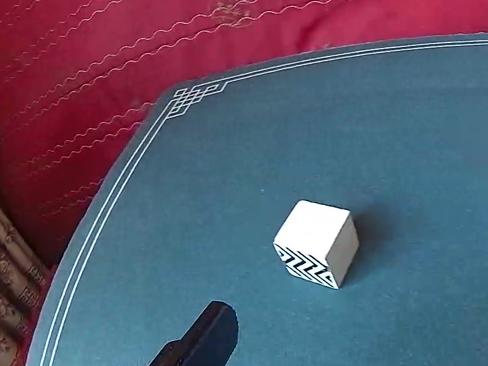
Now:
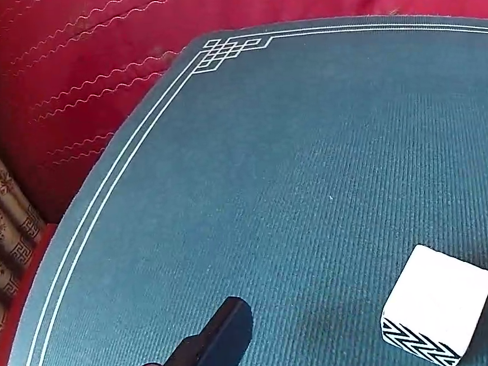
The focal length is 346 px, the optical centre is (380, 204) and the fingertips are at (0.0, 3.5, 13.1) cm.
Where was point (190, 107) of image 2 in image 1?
[165, 146]
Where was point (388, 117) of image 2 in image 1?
[321, 132]
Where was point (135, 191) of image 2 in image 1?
[125, 216]
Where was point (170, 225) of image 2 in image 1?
[154, 249]
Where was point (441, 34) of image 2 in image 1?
[364, 58]
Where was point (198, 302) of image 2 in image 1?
[181, 307]
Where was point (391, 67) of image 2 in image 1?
[322, 92]
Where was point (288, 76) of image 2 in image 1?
[242, 111]
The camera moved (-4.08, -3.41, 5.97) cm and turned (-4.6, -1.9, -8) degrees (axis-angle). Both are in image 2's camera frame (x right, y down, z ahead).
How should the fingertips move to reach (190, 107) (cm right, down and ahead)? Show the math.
Match in image 1: (165, 146)
Lens distortion: too large to triangulate
Depth ≈ 24.5 cm
Right of the camera ≈ -15.5 cm
Down from the camera ≈ -8.0 cm
From the fingertips = (right, down, depth) - fingertips = (-15.5, -8.0, 24.5) - (0.0, 3.5, 13.1) = (-15.5, -11.5, 11.4) cm
Would closing now pinch that exact spot? no
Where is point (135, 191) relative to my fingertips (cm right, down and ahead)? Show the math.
Match in image 1: (125, 216)
Lens distortion: too large to triangulate
Depth ≈ 19.0 cm
Right of the camera ≈ -16.4 cm
Down from the camera ≈ -0.9 cm
From the fingertips = (right, down, depth) - fingertips = (-16.4, -0.9, 19.0) - (0.0, 3.5, 13.1) = (-16.4, -4.4, 5.9) cm
Would closing now pinch that exact spot? no
